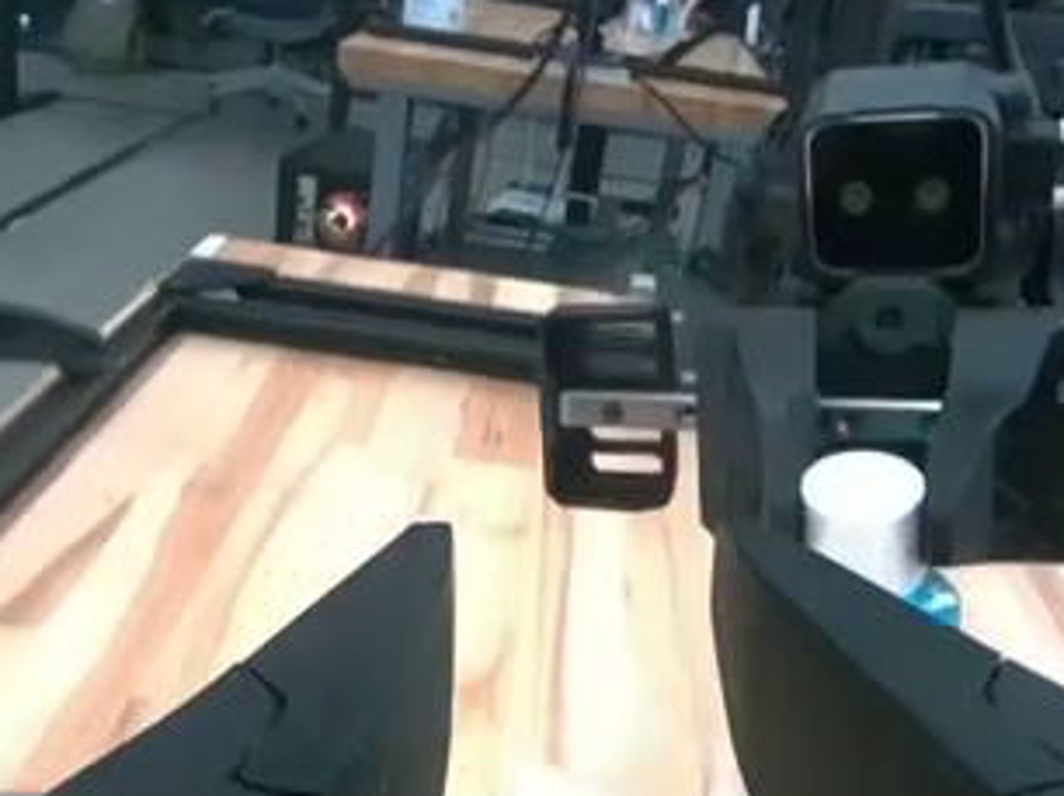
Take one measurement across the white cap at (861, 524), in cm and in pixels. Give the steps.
Real size ~ 1.9 cm
Endpoints: (808, 524), (916, 524)
Apparent size = 916 - 808 = 108 px
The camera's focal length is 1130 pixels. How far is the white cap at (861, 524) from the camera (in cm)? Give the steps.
Depth = focal length * real size / apparent size = 1130 * 1.9 / 108 = 19.9 cm
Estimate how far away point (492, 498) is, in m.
0.551
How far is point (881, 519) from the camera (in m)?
0.205
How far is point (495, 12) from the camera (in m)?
2.339
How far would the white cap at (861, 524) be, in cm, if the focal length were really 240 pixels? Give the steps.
Depth = focal length * real size / apparent size = 240 * 1.9 / 108 = 4.2 cm
